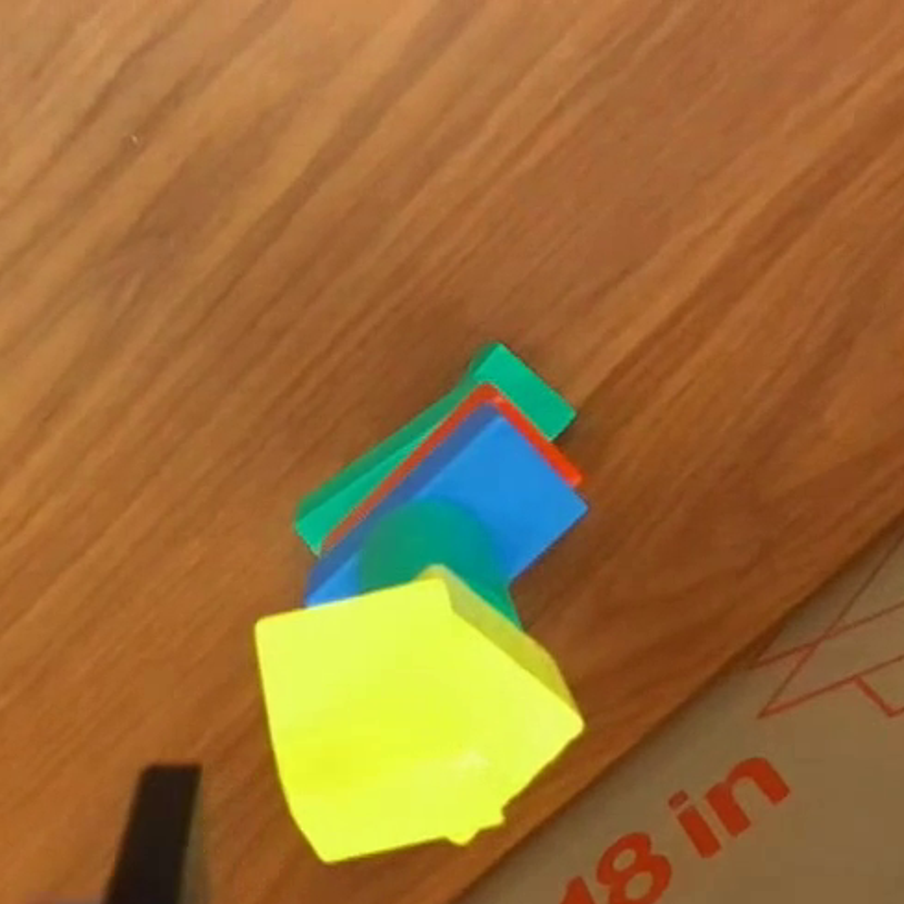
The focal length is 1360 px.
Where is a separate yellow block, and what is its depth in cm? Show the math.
Position in the image: (413, 688)
Endpoints: (383, 590), (458, 841)
Size in the image = √((458 − 383)² + (841 − 590)²) = 262 px
Real size ≈ 4.1 cm
Distance = focal length × real size / size in the image = 1360 × 4.1 / 262 = 21.3 cm
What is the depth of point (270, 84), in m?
0.380
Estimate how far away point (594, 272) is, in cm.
39.4
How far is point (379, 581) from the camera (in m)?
0.281
